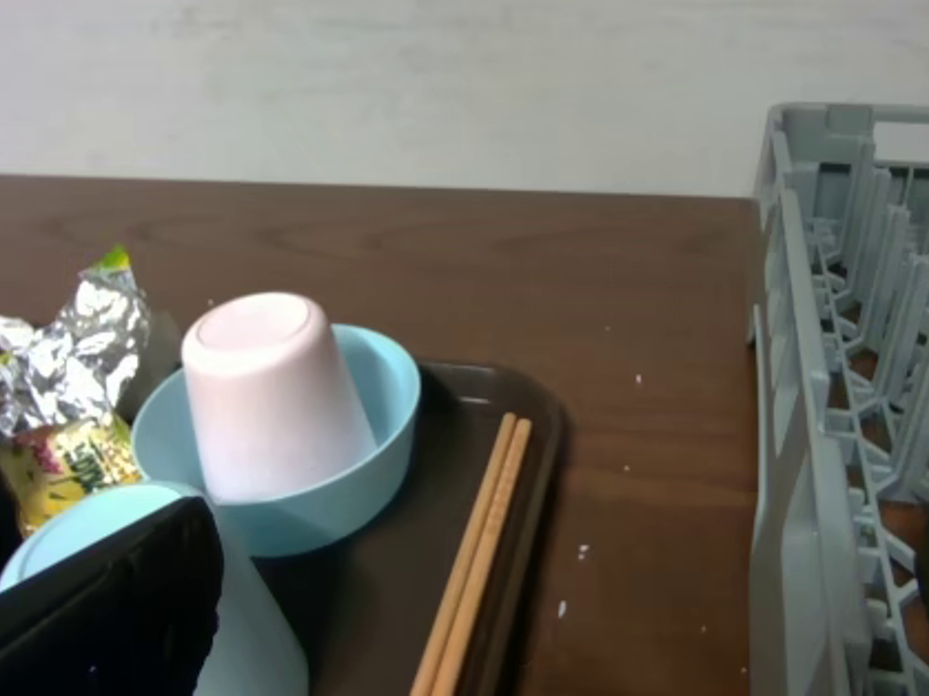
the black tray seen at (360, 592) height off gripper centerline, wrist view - Down: 154 mm
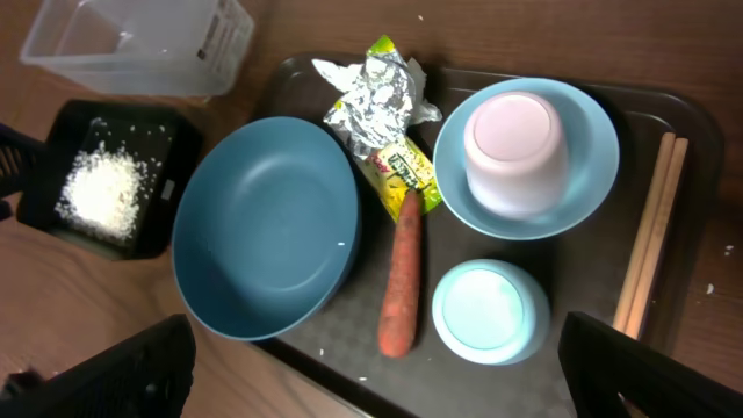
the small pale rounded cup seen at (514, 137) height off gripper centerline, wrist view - Up: 16 mm
